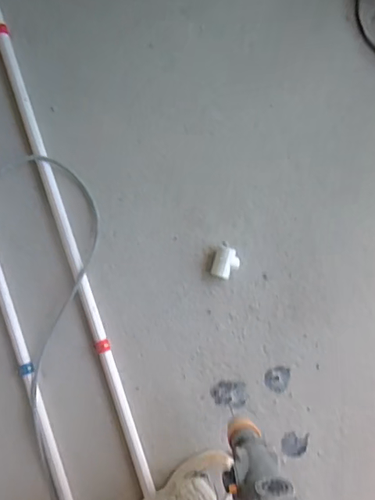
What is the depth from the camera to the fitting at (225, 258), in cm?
90.6
